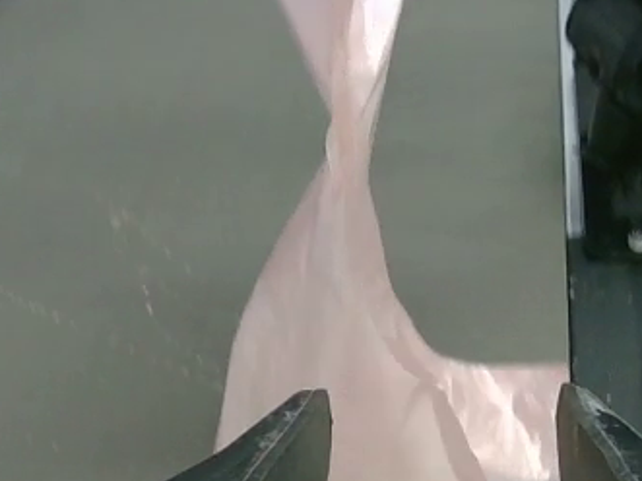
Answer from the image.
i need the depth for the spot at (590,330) 45.7 cm.
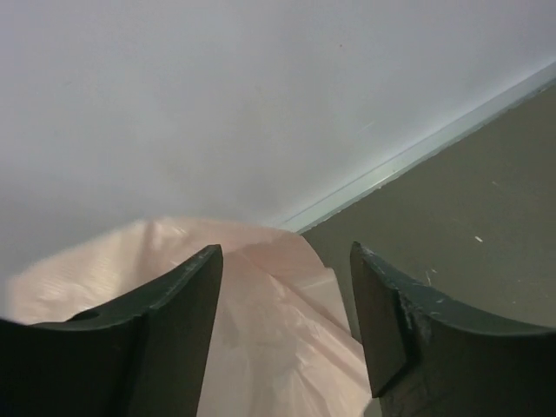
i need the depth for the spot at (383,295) 9.9 cm.
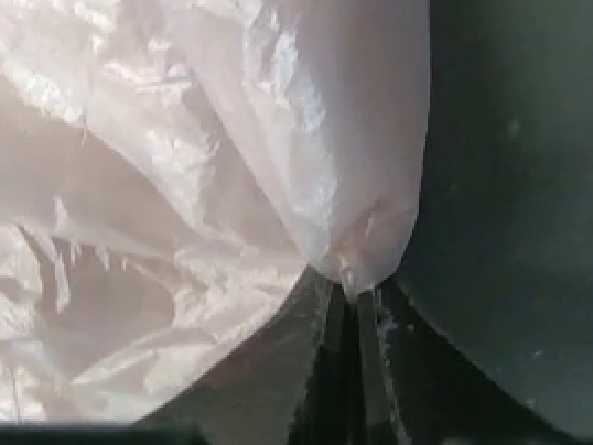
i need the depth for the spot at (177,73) 14.7 cm.
